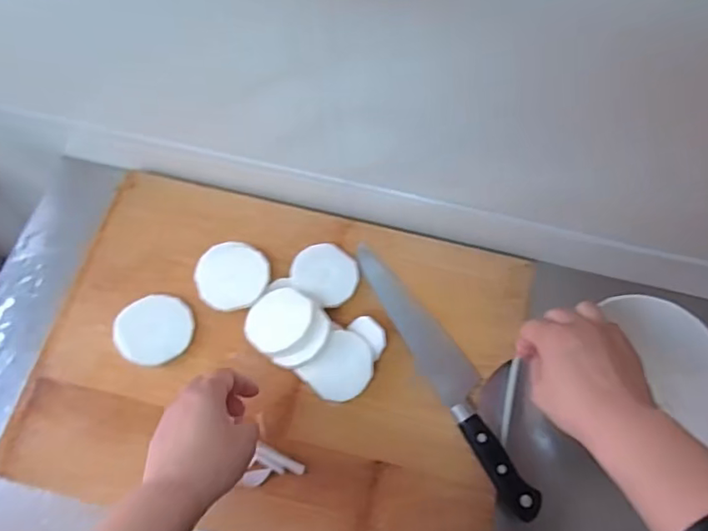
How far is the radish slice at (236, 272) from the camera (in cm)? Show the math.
Opposite edges: (193, 276), (270, 276)
Real size across the view ≈ 7.7 cm
Apparent size = 270 - 193 = 77 px
Focal length ≈ 580 px
Depth = focal length · real size / apparent size = 580 · 7.7 / 77 = 58.0 cm
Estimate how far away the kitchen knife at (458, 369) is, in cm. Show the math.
Opposite edges: (365, 246), (532, 520)
Real size across the view ≈ 30.6 cm
Apparent size = √((532 - 365)² + (520 - 246)²) = 321 px
Depth = focal length · real size / apparent size = 580 · 30.6 / 321 = 55.3 cm
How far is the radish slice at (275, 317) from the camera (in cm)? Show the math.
Opposite edges: (301, 293), (255, 348)
Real size across the view ≈ 6.8 cm
Apparent size = √((301 - 255)² + (348 - 293)²) = 72 px
Depth = focal length · real size / apparent size = 580 · 6.8 / 72 = 54.8 cm
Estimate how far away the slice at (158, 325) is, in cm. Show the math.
Opposite edges: (112, 329), (194, 329)
Real size across the view ≈ 7.9 cm
Apparent size = 194 - 112 = 82 px
Depth = focal length · real size / apparent size = 580 · 7.9 / 82 = 55.9 cm
